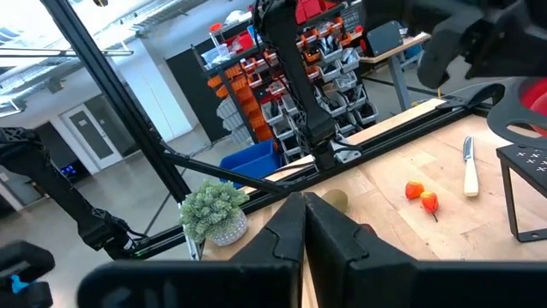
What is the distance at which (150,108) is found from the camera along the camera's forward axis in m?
4.988

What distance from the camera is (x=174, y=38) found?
4.600 m

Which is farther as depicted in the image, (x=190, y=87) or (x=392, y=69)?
(x=190, y=87)

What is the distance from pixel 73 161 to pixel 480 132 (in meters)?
6.123

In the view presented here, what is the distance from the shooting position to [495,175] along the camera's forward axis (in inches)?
18.26

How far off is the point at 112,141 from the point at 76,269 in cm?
279.3

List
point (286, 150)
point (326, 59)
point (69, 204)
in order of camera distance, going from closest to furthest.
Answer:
1. point (69, 204)
2. point (326, 59)
3. point (286, 150)

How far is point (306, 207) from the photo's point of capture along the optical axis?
0.088 meters

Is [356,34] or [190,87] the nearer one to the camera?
[356,34]

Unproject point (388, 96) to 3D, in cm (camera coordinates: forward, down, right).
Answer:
(329.8, -68.7, 137.6)

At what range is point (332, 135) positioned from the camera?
2.201ft

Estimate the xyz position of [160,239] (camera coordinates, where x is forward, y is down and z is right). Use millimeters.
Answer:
(762, 238, -314)

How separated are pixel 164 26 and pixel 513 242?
17.005ft

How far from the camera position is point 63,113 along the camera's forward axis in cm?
487.1

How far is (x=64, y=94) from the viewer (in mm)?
4747

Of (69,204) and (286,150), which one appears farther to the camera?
(286,150)

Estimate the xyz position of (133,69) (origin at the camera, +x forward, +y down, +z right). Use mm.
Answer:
(4782, -1473, -2426)

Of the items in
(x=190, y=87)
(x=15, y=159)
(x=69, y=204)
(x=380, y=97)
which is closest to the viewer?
(x=15, y=159)

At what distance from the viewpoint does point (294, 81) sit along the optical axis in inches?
23.32

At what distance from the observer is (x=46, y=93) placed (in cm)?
472.4

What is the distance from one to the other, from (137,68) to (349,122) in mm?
4027

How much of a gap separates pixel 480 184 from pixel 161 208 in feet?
10.475

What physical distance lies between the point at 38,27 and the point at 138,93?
1579 millimetres
